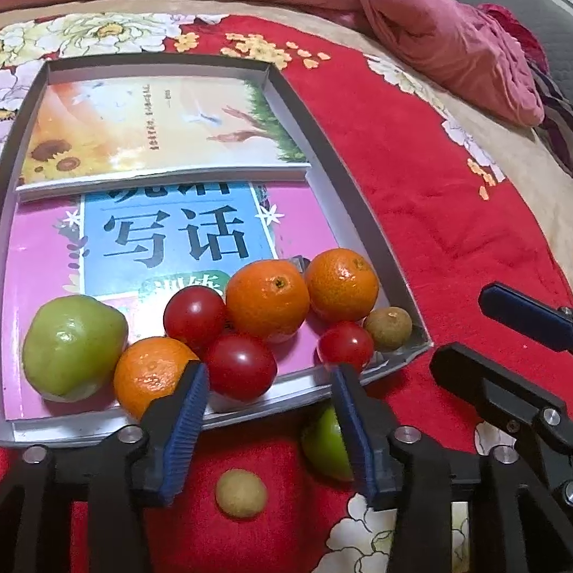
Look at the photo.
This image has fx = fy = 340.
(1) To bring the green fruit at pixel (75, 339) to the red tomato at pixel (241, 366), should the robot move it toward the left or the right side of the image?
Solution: right
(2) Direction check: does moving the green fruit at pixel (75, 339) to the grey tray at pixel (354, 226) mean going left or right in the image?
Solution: right
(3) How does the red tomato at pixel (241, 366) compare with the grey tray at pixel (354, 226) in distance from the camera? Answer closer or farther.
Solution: closer
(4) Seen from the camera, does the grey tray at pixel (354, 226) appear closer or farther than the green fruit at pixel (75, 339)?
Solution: farther
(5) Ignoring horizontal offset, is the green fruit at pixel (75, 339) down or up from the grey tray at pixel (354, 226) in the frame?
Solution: down
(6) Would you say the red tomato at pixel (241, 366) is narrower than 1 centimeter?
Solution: no
